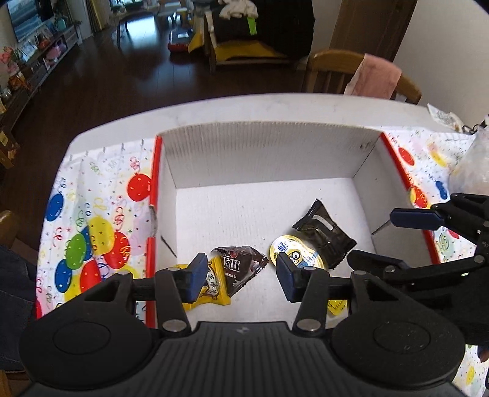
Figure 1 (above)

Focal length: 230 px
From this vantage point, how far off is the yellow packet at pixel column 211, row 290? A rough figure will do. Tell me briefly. Roughly 231mm.
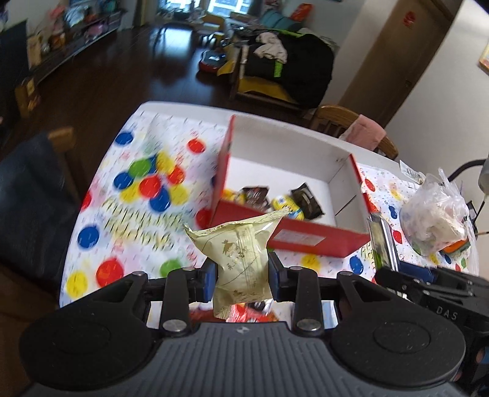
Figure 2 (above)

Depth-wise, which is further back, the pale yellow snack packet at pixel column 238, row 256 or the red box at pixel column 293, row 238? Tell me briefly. The more distant is the red box.
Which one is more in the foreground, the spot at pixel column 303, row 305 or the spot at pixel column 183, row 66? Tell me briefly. The spot at pixel column 303, row 305, it seems.
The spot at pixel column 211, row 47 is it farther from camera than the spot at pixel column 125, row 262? yep
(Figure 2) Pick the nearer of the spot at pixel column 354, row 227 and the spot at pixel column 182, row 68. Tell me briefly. The spot at pixel column 354, row 227 is nearer.
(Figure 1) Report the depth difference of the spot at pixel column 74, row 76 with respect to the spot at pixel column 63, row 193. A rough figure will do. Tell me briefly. It's 1519mm farther away.
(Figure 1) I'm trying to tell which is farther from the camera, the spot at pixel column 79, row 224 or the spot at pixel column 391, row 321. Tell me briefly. Looks like the spot at pixel column 79, row 224.
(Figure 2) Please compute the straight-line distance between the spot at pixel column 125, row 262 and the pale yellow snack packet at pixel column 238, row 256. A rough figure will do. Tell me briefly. ~249mm
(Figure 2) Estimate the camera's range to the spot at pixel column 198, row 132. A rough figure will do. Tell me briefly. Looks like 515mm.
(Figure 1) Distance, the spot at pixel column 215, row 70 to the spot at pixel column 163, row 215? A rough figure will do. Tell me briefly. approx 1850mm
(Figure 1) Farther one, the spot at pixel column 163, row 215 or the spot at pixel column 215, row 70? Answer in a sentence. The spot at pixel column 215, row 70 is the more distant one.
